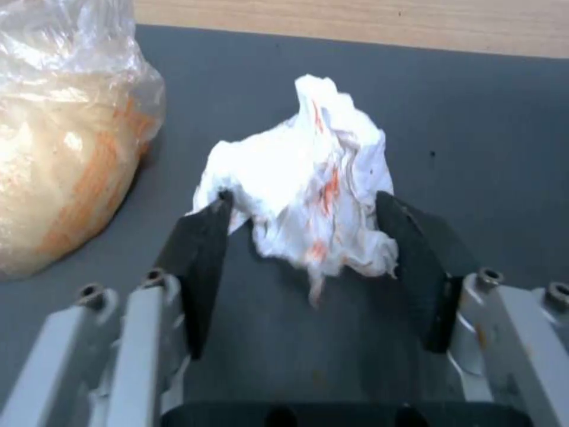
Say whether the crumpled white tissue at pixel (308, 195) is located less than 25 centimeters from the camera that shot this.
Yes
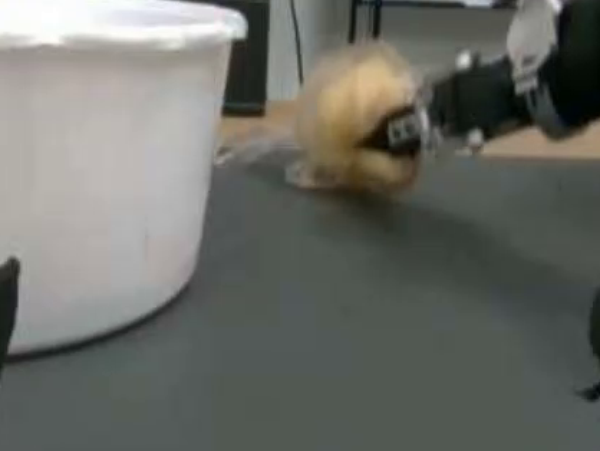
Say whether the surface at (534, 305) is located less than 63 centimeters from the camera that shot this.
Yes
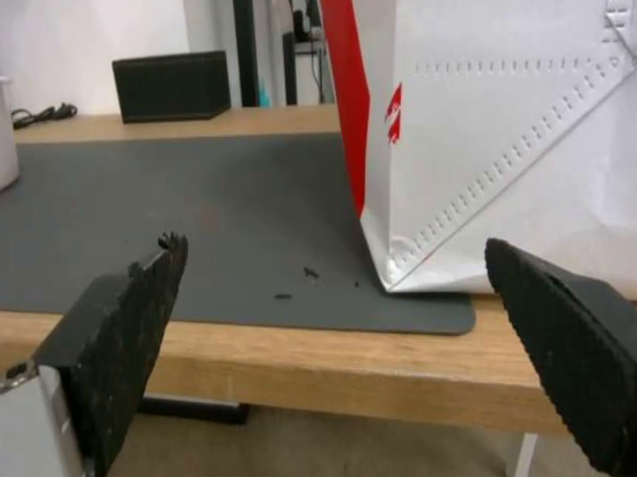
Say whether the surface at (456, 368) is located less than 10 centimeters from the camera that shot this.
No
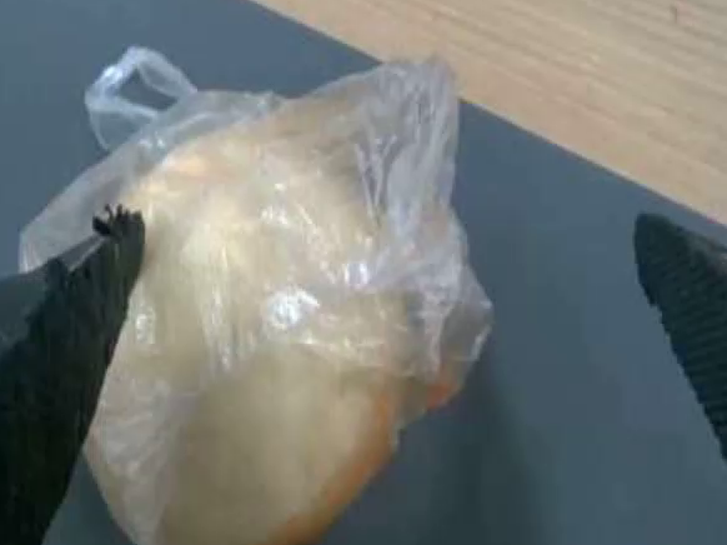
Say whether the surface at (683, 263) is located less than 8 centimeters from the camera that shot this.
No
